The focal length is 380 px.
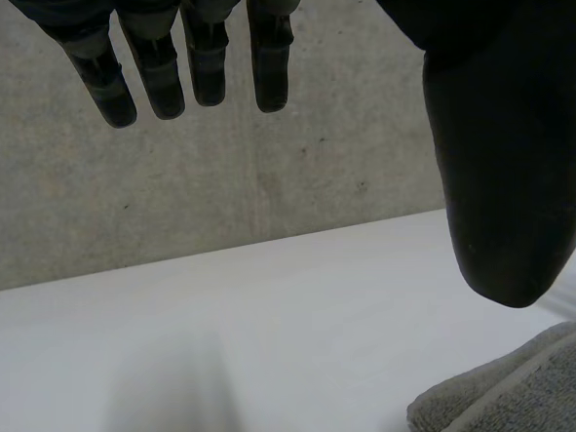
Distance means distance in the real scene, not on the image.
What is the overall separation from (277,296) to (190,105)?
337mm

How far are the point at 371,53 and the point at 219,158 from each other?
32.7 centimetres

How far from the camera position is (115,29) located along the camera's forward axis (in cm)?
55.3

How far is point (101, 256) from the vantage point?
0.61 metres

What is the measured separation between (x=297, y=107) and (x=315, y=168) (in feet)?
0.36

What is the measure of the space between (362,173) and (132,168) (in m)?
0.41

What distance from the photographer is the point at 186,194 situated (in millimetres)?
636

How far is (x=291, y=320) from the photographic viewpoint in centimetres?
41.8

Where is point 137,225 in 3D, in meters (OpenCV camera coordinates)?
(-0.246, 0.016, 0.622)

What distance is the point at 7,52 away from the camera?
522mm

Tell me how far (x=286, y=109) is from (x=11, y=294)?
516 millimetres

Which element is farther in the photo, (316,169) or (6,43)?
(316,169)

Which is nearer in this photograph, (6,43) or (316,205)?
(6,43)

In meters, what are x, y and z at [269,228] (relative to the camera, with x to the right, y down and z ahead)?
(-0.034, 0.023, 0.695)

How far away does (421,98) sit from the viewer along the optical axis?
73.4cm

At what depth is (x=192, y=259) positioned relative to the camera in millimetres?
630

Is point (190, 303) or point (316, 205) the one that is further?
point (316, 205)

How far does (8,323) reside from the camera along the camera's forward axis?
0.47 meters

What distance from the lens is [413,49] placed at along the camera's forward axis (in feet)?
2.32

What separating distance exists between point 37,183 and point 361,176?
0.54 m

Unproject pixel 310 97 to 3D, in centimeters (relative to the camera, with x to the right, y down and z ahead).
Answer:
(3.8, -20.5, 66.5)
